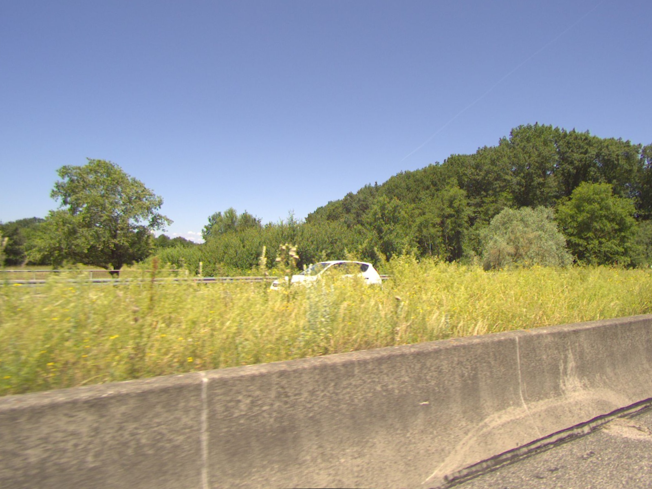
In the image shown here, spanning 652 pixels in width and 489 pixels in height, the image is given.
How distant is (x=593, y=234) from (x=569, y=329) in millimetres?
67490

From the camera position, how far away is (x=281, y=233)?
3949cm

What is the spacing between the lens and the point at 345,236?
46.9m

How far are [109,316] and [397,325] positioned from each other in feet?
7.32

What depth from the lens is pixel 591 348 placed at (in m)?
3.83

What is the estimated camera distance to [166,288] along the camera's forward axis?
3.50 meters

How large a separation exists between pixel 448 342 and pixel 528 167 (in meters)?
79.1

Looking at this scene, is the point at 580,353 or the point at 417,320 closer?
the point at 417,320

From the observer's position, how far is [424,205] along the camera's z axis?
253 feet

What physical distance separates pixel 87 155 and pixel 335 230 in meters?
27.7

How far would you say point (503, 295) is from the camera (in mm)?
4685

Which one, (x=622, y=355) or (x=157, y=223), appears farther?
(x=157, y=223)

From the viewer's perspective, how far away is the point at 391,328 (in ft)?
10.4

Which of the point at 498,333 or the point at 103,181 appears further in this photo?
the point at 103,181

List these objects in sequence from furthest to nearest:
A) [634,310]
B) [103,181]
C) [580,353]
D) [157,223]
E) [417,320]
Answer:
[157,223] → [103,181] → [634,310] → [580,353] → [417,320]

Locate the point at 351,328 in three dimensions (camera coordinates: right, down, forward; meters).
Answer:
(0.19, 0.59, 2.93)

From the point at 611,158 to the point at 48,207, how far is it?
92.0 metres

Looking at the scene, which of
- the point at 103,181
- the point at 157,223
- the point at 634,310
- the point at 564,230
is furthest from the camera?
the point at 564,230

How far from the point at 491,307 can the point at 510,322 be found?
0.55 metres

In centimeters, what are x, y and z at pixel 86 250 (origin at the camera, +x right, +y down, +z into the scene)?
(-2469, 55, 4151)

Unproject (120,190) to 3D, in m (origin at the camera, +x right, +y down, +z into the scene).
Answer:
(-20.50, -5.21, 40.15)

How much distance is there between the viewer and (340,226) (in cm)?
4413

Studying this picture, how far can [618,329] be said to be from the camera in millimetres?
4167
